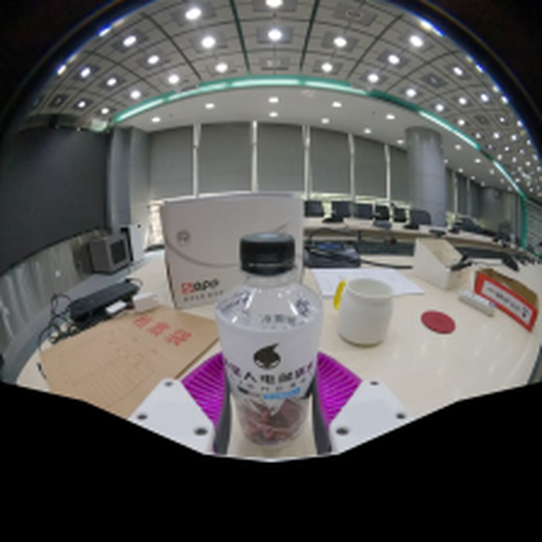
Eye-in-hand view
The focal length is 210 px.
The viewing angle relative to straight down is 71 degrees.
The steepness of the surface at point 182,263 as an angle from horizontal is 89 degrees.
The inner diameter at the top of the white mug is 7.4 centimetres.
